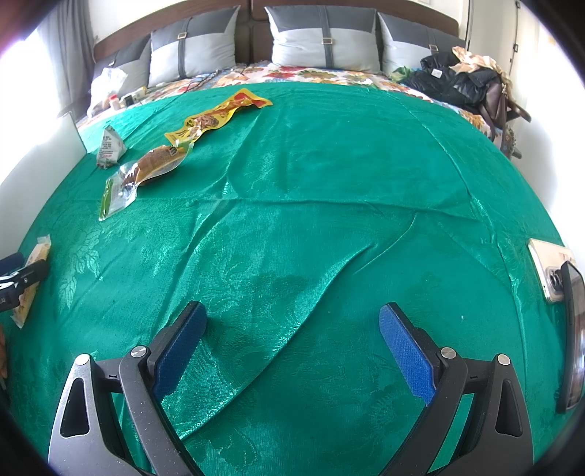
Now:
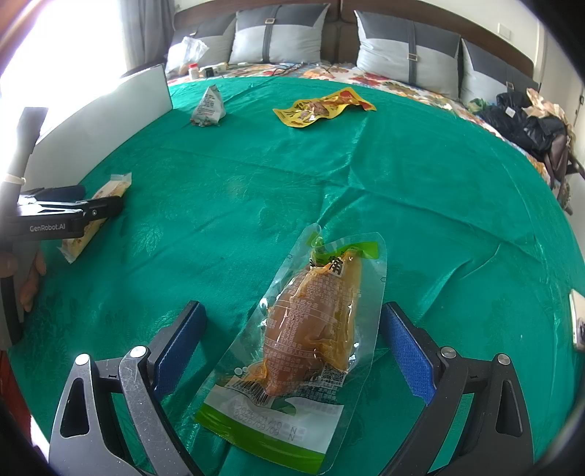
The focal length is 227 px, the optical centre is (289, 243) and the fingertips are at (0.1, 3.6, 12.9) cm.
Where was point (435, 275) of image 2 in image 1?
[318, 275]
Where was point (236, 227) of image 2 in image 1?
[123, 268]
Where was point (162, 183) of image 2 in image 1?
[74, 237]
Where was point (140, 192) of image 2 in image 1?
[60, 250]
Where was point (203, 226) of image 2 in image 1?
[101, 273]
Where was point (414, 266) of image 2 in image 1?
[290, 270]
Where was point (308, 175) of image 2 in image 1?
[183, 199]
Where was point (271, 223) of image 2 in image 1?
[150, 257]
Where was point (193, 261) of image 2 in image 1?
[96, 308]
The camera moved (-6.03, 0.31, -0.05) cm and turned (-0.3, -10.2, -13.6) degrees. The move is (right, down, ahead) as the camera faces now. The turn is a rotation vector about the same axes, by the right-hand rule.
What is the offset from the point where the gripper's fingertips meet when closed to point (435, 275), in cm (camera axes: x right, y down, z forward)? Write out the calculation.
In image 1: (318, 275)
Lens distortion: too large to triangulate
Depth by eye ≈ 12.4 cm
Right of the camera ≈ 9.5 cm
Down from the camera ≈ 2.1 cm
From the fingertips = (right, down, depth) − fingertips = (9.5, 2.1, 12.4) − (0.1, 3.6, 12.9) = (9.4, -1.5, -0.5) cm
Would closing now pinch that exact spot? no
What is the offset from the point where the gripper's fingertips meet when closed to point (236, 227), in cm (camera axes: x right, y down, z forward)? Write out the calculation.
In image 1: (123, 268)
Lens distortion: too large to triangulate
Depth by eye ≈ 15.3 cm
Right of the camera = (x − centre x) × depth ÷ focal length = (236 − 289) × 15.3 ÷ 227 = -3.6 cm
Down from the camera = (y − centre y) × depth ÷ focal length = (227 − 243) × 15.3 ÷ 227 = -1.1 cm
From the fingertips = (right, down, depth) − fingertips = (-3.6, -1.1, 15.3) − (0.1, 3.6, 12.9) = (-3.7, -4.7, 2.4) cm
Would closing now pinch that exact spot? no
